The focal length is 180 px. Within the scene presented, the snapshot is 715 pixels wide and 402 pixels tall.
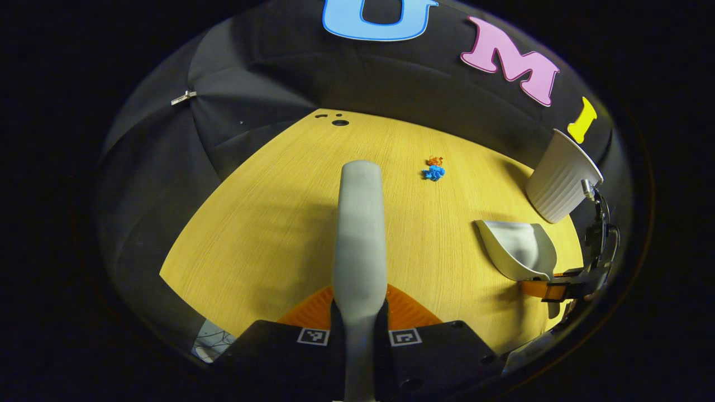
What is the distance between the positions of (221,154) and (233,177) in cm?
36.9

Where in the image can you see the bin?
(561, 179)

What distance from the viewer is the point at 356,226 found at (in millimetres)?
129

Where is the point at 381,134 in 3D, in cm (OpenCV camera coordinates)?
(7.2, -23.1, 48.3)

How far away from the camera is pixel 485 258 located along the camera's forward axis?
0.750 feet

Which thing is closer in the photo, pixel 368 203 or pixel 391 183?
pixel 368 203

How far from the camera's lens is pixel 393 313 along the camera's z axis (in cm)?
9.2

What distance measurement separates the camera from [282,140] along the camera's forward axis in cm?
42.5

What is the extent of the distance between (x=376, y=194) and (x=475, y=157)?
0.514m

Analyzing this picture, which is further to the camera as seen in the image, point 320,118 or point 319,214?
point 320,118

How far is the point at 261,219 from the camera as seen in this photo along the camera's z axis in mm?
252

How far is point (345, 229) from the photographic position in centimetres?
12.7

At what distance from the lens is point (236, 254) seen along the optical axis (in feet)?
0.671

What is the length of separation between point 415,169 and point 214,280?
1.456 ft

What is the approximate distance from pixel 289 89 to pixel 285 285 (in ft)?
2.337

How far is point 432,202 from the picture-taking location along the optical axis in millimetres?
311

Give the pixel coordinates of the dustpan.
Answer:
(516,248)

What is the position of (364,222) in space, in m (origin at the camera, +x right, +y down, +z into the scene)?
(0.006, 0.016, 0.131)

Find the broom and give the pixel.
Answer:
(359, 235)
